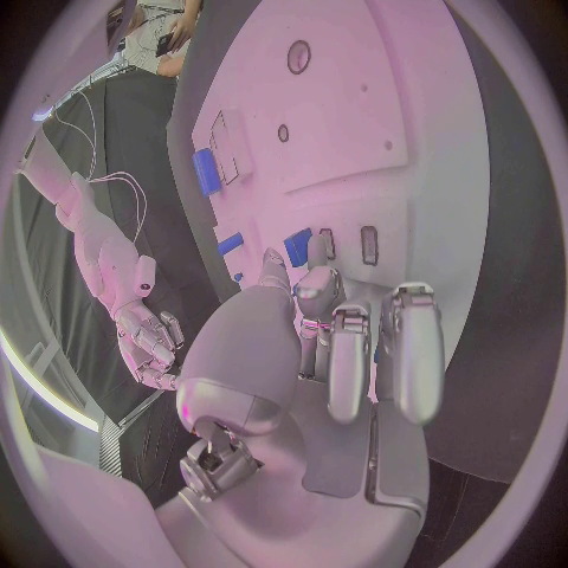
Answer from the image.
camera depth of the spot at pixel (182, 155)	339 mm
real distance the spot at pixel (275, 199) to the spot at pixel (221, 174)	98 mm
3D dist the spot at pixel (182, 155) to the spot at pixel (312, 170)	449 mm
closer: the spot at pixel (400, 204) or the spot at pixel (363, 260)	the spot at pixel (400, 204)
